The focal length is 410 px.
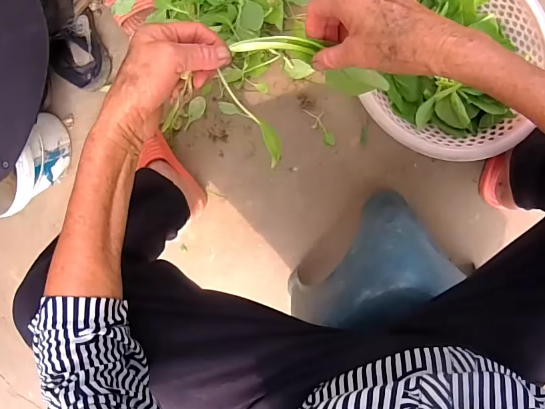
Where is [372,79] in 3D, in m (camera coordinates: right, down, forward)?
(0.091, -0.120, 0.367)

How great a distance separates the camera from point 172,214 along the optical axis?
60.2 cm

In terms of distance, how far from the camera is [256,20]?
0.593m

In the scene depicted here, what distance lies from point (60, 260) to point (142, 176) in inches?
13.96

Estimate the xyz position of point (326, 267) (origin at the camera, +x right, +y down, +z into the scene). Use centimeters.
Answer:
(9.8, 11.4, 73.0)

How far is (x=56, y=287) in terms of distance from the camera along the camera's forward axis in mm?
274

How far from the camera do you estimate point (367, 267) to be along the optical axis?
0.530 metres

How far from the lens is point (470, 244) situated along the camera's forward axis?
0.672m

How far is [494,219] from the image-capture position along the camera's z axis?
25.64 inches

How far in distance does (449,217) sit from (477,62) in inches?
19.15

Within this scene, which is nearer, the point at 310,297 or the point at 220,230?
the point at 310,297

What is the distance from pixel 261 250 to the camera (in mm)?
741

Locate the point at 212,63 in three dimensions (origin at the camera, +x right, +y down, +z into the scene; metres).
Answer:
(-0.048, -0.110, 0.302)

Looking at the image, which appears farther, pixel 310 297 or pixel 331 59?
pixel 310 297

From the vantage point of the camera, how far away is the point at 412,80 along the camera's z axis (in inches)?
21.68

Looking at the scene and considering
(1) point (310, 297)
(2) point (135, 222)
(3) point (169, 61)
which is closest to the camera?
(3) point (169, 61)

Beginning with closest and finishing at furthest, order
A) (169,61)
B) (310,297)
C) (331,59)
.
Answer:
(169,61) → (331,59) → (310,297)

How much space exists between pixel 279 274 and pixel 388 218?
0.246 m

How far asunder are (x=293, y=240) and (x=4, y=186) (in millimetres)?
590

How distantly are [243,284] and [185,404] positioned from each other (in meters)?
0.403

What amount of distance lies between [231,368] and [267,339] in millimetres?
47

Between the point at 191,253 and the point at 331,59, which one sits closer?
the point at 331,59

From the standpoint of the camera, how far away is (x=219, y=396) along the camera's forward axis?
37.4 cm
